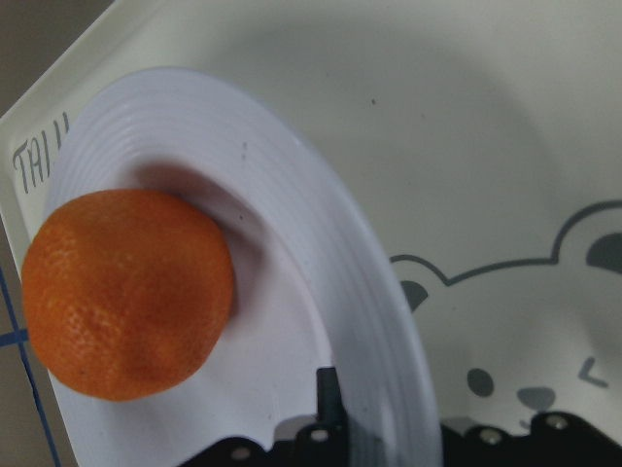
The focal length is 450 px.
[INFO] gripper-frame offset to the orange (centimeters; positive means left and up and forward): 6.6, 5.1, -2.2
